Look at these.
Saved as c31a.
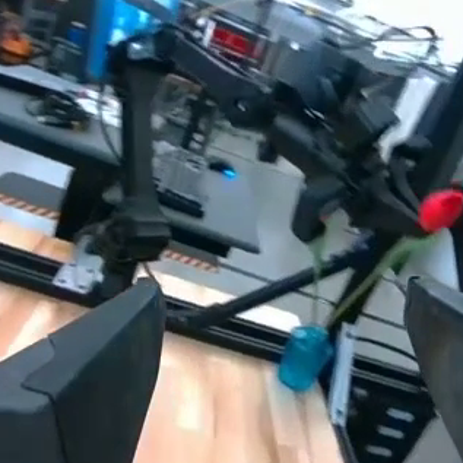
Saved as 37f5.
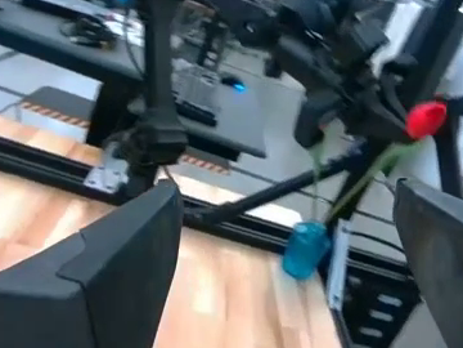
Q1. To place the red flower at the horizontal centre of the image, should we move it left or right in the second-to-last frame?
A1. left

